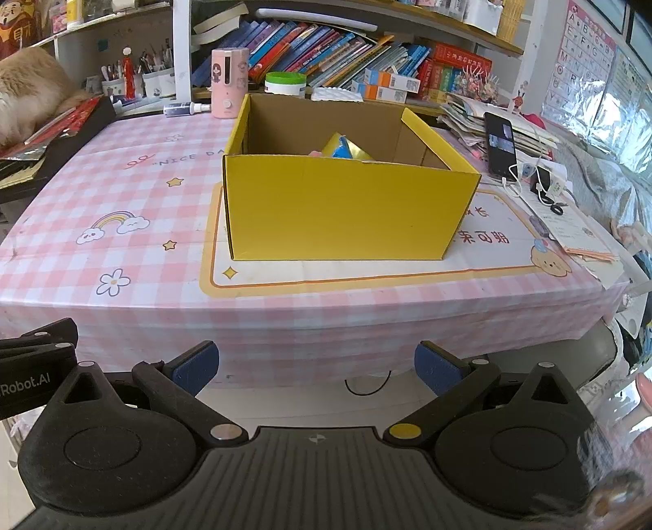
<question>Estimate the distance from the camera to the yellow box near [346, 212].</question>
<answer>roughly 28.0 centimeters</answer>
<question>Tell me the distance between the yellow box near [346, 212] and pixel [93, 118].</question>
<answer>roughly 69.6 centimeters</answer>
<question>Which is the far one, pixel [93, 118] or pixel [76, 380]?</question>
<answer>pixel [93, 118]</answer>
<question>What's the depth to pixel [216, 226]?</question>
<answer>roughly 34.8 centimeters</answer>
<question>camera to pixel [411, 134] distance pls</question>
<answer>roughly 39.7 centimeters</answer>
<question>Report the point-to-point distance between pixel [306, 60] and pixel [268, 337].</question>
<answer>roughly 72.9 centimeters</answer>
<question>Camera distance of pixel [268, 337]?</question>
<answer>roughly 30.1 centimeters</answer>
